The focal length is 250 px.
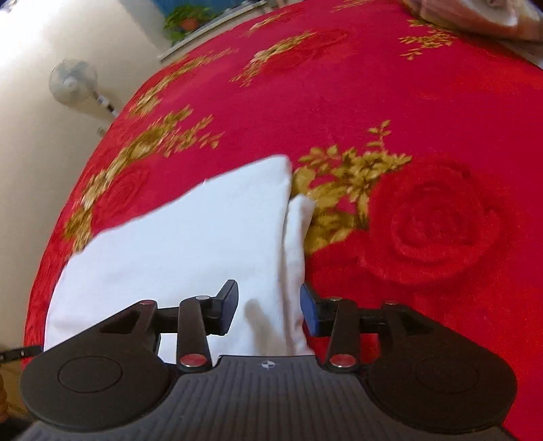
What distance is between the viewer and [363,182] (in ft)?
0.813

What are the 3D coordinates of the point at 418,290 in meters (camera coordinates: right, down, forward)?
(0.119, 0.051, 0.173)

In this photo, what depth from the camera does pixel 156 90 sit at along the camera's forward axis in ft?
3.165

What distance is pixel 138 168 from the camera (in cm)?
51.7

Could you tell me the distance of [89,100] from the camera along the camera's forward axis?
1599mm

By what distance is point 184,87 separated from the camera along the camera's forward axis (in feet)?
2.451

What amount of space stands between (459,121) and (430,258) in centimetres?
19.7

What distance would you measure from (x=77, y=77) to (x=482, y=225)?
233.4 centimetres

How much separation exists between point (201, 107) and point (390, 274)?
54.8 cm

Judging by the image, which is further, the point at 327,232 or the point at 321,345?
the point at 327,232

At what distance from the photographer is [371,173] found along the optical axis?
0.249 m

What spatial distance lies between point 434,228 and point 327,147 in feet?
0.536

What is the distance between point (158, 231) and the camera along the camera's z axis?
333mm

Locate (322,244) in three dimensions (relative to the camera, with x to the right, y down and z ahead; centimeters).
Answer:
(5.0, 1.6, 23.2)

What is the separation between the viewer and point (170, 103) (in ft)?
2.315

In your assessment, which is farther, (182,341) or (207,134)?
(207,134)

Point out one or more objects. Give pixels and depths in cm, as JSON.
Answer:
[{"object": "standing fan", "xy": [72, 81], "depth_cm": 127.5}, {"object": "potted plant", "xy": [185, 18], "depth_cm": 157.3}, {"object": "red blanket", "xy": [424, 220], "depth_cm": 19.8}]

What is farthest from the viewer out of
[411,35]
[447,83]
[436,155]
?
[411,35]
